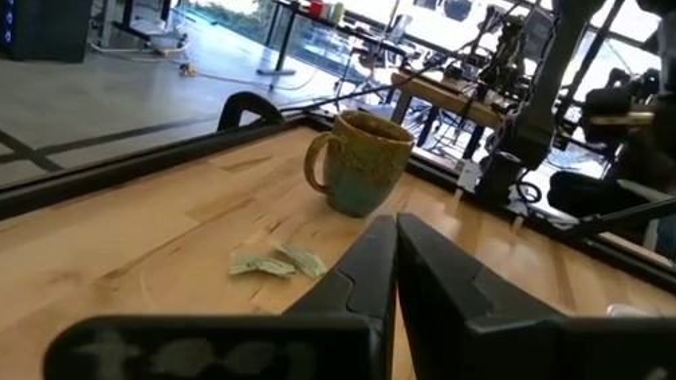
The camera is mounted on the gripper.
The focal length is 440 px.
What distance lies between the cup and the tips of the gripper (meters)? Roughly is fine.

0.39 m

